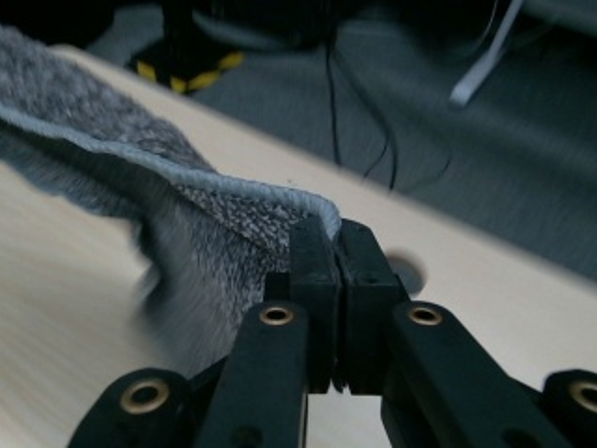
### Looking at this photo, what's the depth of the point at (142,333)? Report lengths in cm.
31.5

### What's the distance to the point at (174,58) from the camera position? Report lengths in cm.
150.8

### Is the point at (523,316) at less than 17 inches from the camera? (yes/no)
Yes

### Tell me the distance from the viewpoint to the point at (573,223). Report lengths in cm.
120.0

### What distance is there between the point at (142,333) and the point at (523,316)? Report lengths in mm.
310

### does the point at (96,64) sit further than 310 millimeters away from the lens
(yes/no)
Yes

